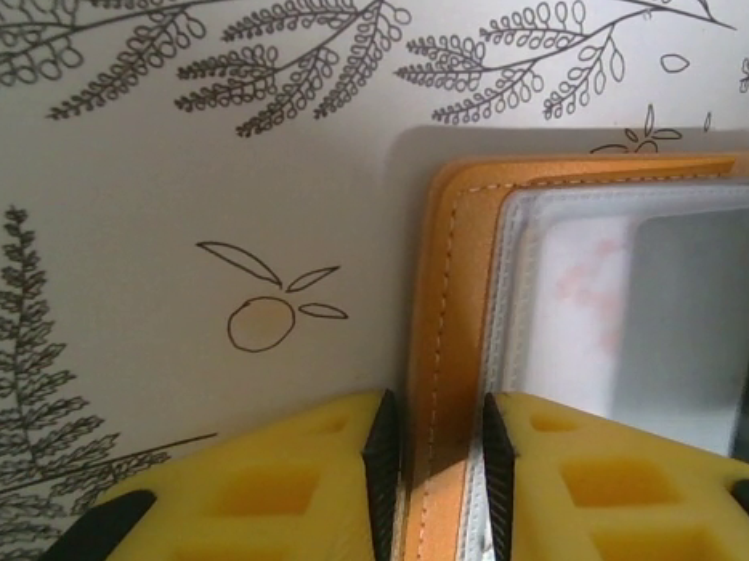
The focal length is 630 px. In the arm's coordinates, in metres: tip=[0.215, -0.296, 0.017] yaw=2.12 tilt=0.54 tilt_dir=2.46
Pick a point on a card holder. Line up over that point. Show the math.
Card holder: pixel (430, 287)
Where the gripper would land: (444, 418)
Error right in the picture: about -0.003 m
Error up in the picture: about 0.023 m
Picture right, in the arm's axes = (cos(yaw), sin(yaw)) = (cos(2.12), sin(2.12)) = (-0.522, 0.853)
Picture up, in the arm's axes = (-sin(yaw), cos(yaw)) = (-0.853, -0.522)
Move = error right * picture right + error up * picture up = -0.003 * (-0.522, 0.853) + 0.023 * (-0.853, -0.522) = (-0.018, -0.015) m
Goal = tip + move = (0.215, -0.296) + (-0.018, -0.015) = (0.197, -0.311) m
Distance to move = sqrt((-0.018)^2 + (-0.015)^2) = 0.023 m
Lined up to begin with (within 0.02 m)? 0.023 >= 0.02, so no
